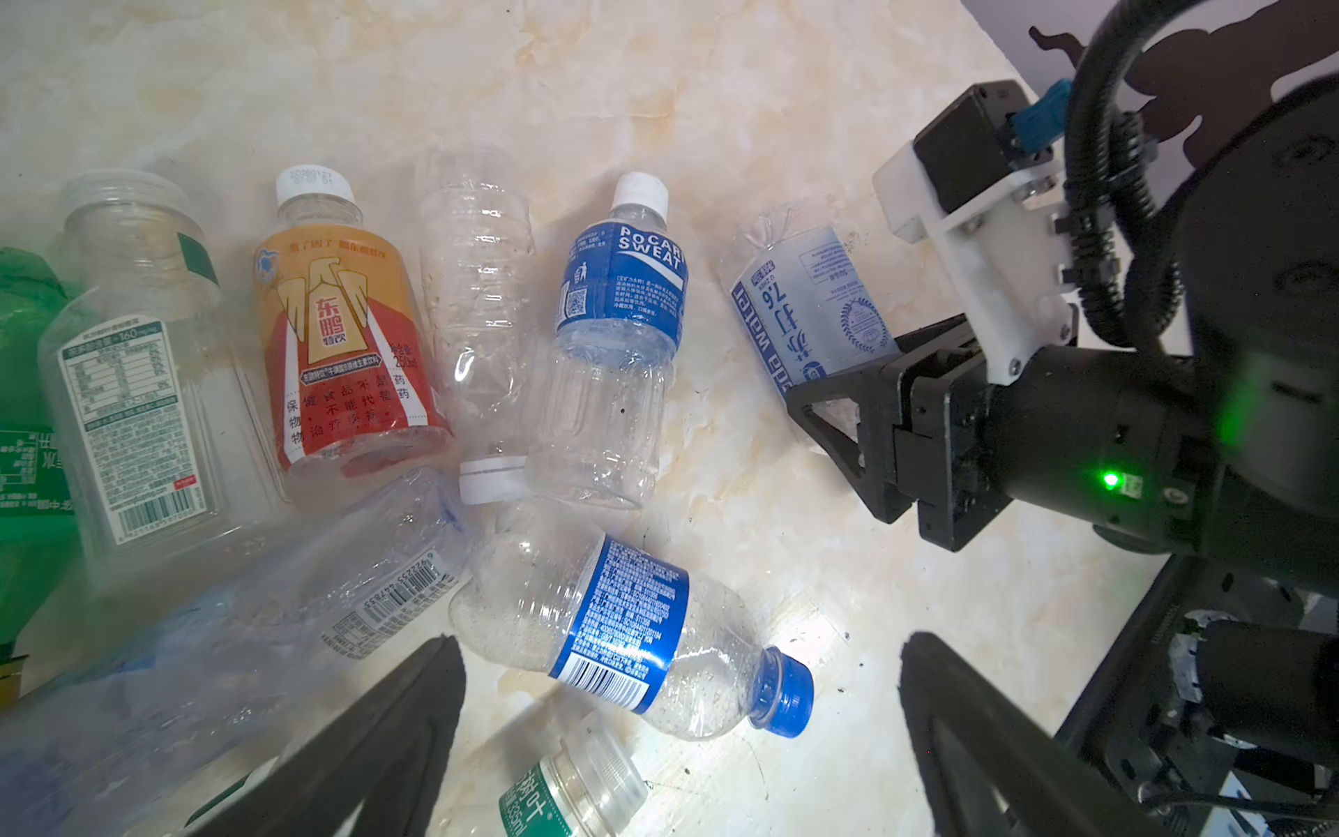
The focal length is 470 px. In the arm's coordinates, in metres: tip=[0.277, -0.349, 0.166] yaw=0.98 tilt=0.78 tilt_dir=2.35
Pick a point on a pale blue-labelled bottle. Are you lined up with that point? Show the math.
Pale blue-labelled bottle: pixel (805, 303)
Spot straight below the gripper: (623, 611)
Error right in the image ≈ 0.091 m
Error up in the image ≈ 0.137 m
Image right, in the arm's axes = (cos(yaw), sin(yaw)) = (cos(0.98), sin(0.98)) = (0.557, 0.830)
Image up, in the arm's axes = (-sin(yaw), cos(yaw)) = (-0.830, 0.557)
Move = error right × image right + error up × image up = 0.091 × (0.557, 0.830) + 0.137 × (-0.830, 0.557) = (-0.063, 0.152) m
Goal = tip + move = (0.277, -0.349) + (-0.063, 0.152) = (0.214, -0.197) m
Length of the move = √((-0.063)² + 0.152²) = 0.165 m
Lined up (within 0.02 m)? 0.165 ≥ 0.02, so no
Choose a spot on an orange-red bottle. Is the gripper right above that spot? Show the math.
Orange-red bottle: pixel (347, 342)
Spot straight below the gripper: (623, 611)
Error right in the image ≈ -0.114 m
Error up in the image ≈ 0.096 m
Image right, in the arm's axes = (cos(yaw), sin(yaw)) = (cos(0.98), sin(0.98)) = (0.557, 0.830)
Image up, in the arm's axes = (-sin(yaw), cos(yaw)) = (-0.830, 0.557)
Move = error right × image right + error up × image up = -0.114 × (0.557, 0.830) + 0.096 × (-0.830, 0.557) = (-0.143, -0.041) m
Goal = tip + move = (0.277, -0.349) + (-0.143, -0.041) = (0.134, -0.390) m
Length of the move = √((-0.143)² + (-0.041)²) = 0.149 m
Lined up (within 0.02 m)? 0.149 ≥ 0.02, so no
